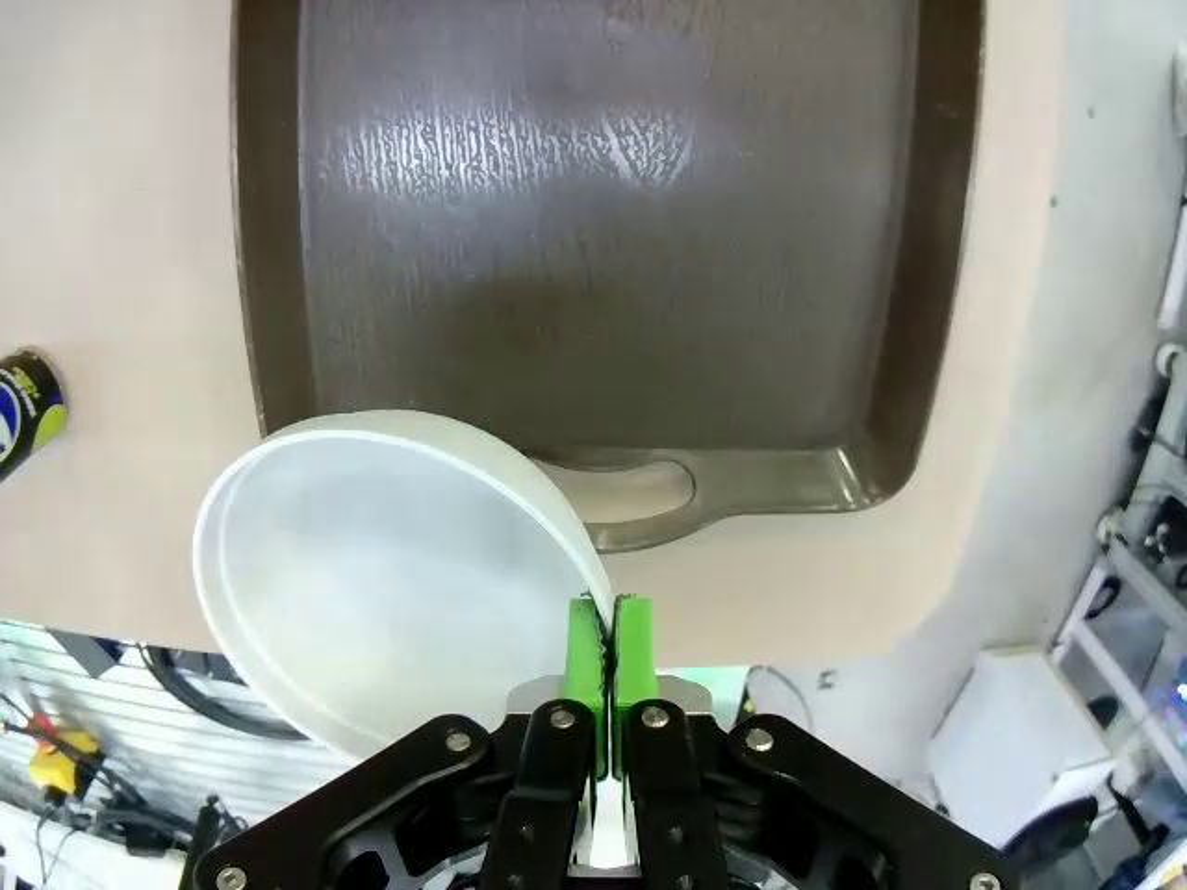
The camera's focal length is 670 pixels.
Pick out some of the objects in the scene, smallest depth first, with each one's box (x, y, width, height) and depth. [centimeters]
- black can: [0, 350, 67, 130]; 24.4 cm
- brown baking tray: [234, 0, 747, 551]; 26.4 cm
- yellow plastic device: [30, 731, 70, 64]; 54.1 cm
- white box: [927, 649, 188, 198]; 152.2 cm

